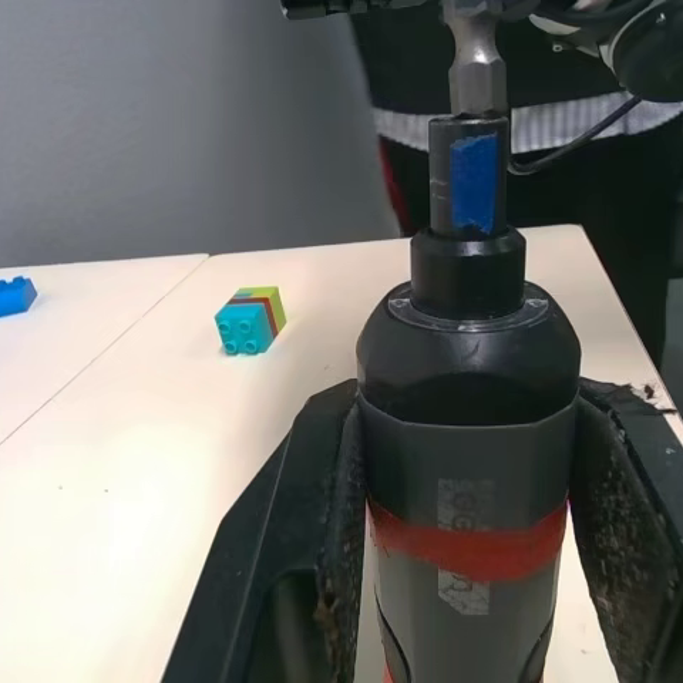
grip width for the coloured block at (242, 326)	36 mm.
